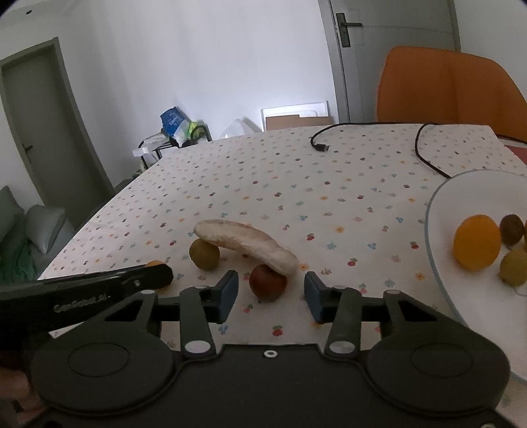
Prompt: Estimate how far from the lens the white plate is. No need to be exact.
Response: Approx. 160 millimeters.

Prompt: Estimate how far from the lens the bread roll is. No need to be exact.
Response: Approx. 176 millimeters.

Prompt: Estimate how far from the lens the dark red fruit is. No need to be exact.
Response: Approx. 160 millimeters.

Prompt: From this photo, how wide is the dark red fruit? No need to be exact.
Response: Approx. 26 millimeters.

